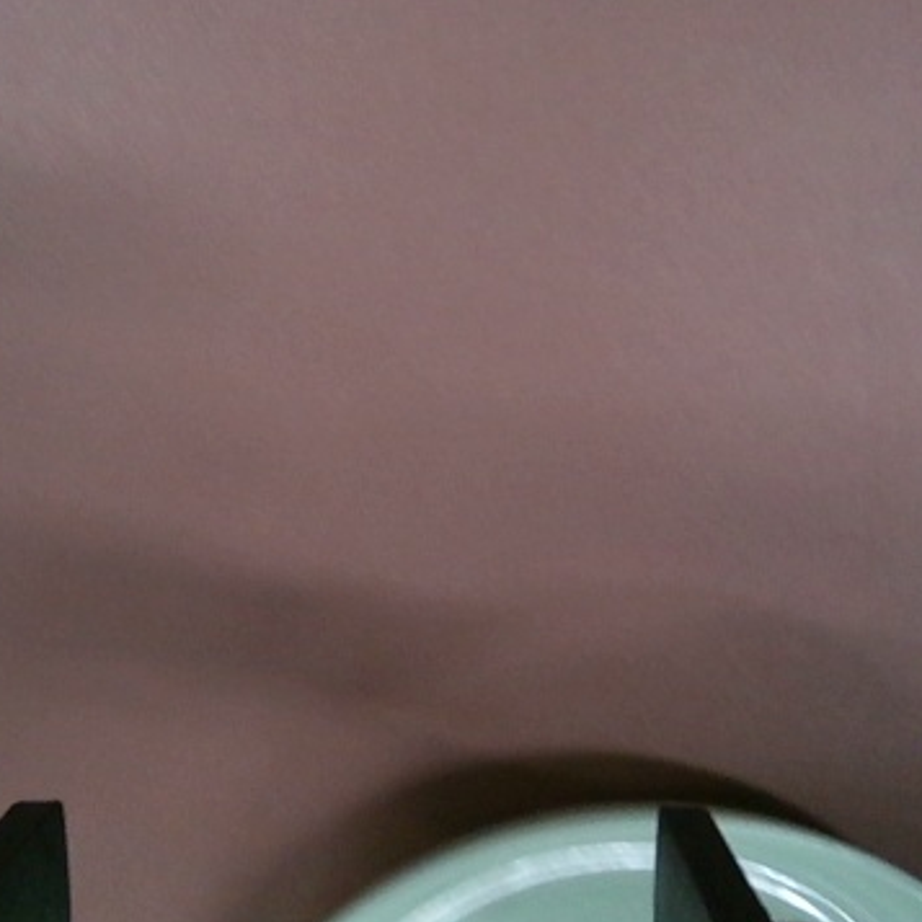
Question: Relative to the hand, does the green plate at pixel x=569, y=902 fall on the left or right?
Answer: Looks like right.

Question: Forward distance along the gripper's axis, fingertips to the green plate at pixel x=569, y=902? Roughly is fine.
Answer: 6 centimeters more.

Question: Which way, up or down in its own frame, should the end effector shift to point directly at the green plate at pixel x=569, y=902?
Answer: You'd move down.

